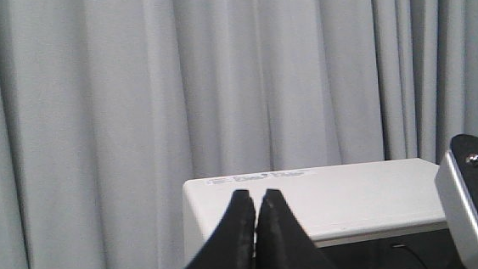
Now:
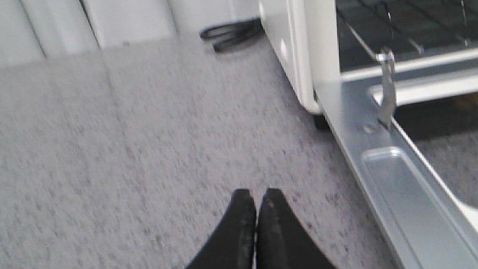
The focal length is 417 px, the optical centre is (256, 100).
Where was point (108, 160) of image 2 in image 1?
out of view
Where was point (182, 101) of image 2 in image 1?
out of view
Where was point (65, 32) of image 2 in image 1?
out of view
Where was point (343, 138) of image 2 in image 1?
out of view
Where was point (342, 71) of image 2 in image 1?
out of view
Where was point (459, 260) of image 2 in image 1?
out of view
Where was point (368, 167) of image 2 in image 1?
out of view
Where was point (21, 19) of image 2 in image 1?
out of view
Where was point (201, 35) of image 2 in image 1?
out of view
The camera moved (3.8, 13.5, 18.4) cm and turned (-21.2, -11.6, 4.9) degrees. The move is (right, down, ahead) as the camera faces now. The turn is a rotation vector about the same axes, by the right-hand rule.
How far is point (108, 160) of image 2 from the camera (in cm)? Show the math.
Match in image 1: out of view, so can't triangulate
Depth by eye ≈ 30.7 cm
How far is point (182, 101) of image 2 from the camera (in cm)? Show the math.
Match in image 1: out of view, so can't triangulate
Depth by eye ≈ 38.1 cm
